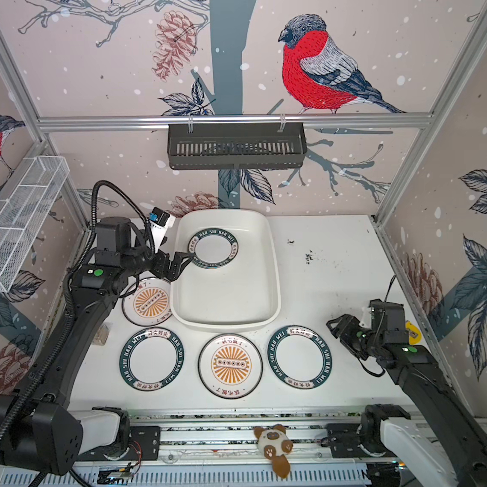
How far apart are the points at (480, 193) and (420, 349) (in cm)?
45.4
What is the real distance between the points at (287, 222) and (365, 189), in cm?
31.4
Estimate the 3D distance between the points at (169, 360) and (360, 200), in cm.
91.4
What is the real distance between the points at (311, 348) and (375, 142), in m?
0.698
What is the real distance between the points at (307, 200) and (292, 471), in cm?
87.5
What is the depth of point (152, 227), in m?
0.656
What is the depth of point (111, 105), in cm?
92.3
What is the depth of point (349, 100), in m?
0.924
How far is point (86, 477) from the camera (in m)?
0.711
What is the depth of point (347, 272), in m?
1.081
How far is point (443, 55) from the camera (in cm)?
82.7
